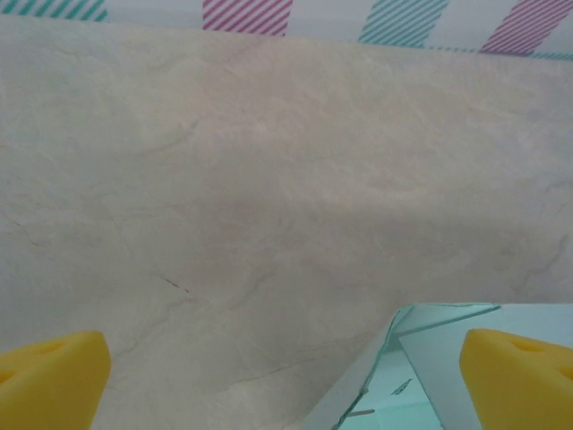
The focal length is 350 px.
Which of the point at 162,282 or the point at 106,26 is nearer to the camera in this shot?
the point at 162,282

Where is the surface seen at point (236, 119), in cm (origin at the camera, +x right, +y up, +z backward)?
(-3.9, 8.4, -30.6)

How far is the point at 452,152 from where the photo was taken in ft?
1.124

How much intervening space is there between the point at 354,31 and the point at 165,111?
0.234 m

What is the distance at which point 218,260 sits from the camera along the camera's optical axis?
247 mm

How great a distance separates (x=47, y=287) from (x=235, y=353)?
12.4 cm

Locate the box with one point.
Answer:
(430, 372)

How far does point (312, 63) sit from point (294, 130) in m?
0.094

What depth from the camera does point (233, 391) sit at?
0.696 ft

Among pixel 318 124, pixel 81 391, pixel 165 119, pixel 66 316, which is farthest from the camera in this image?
pixel 318 124

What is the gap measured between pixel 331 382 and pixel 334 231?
108 mm

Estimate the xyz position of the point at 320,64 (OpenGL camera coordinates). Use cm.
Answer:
(4.1, 15.6, -36.1)

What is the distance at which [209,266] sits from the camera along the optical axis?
0.244 meters

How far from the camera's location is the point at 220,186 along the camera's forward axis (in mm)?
273

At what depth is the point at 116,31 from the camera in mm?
323

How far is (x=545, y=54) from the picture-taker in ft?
1.574

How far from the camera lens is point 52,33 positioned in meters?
0.307

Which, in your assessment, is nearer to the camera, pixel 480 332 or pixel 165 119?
pixel 480 332
